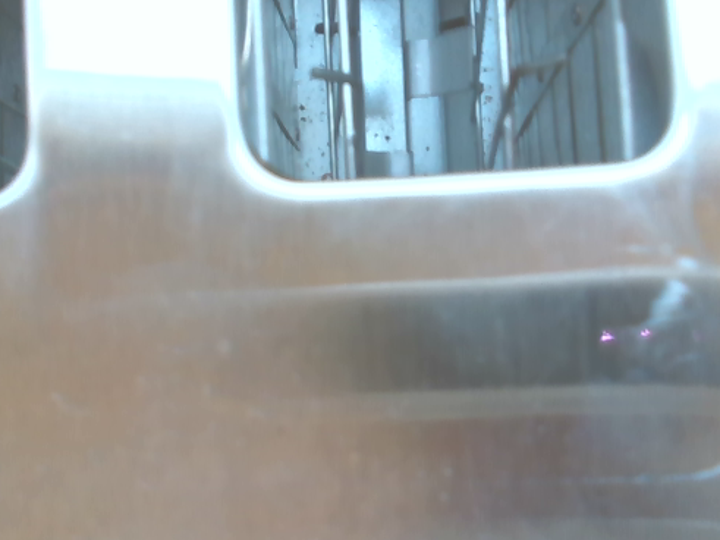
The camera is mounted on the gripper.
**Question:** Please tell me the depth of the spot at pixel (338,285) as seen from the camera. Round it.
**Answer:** The depth is 0.08 metres.

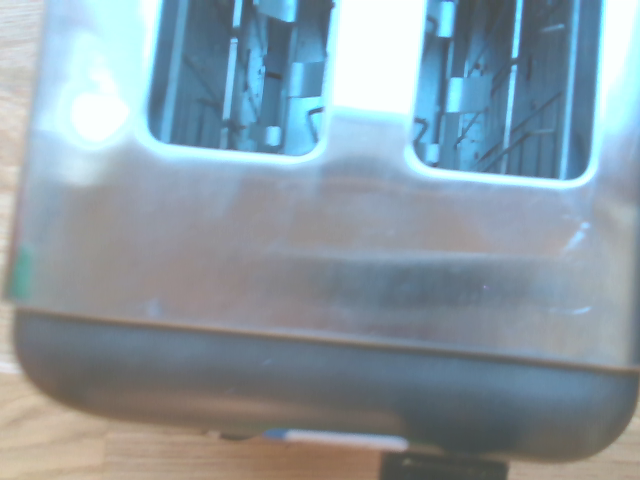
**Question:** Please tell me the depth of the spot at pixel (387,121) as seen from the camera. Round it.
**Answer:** The depth is 0.13 metres.

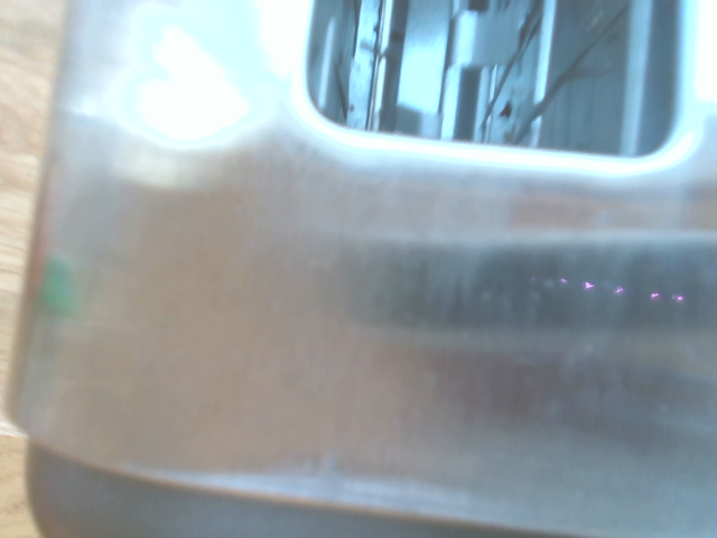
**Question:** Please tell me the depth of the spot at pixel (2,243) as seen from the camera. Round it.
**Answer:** The depth is 0.26 metres.

